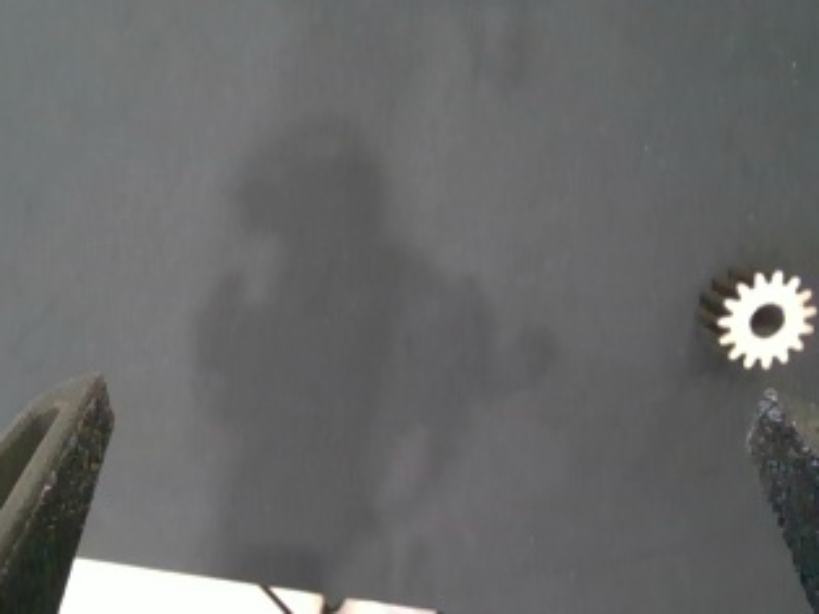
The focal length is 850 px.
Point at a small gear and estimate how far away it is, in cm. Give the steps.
Pixel: (757, 310)
Opposite edges: (703, 324), (812, 317)
Size in the image = sqrt((812 - 703)**2 + (324 - 317)**2) = 109 px
Physical size ~ 4.5 cm
Distance from the camera = focal length * physical size / size in the image = 850 * 4.5 / 109 = 35.1 cm
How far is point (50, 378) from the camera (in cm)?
38.7
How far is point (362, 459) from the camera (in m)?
0.402
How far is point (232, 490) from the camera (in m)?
0.407
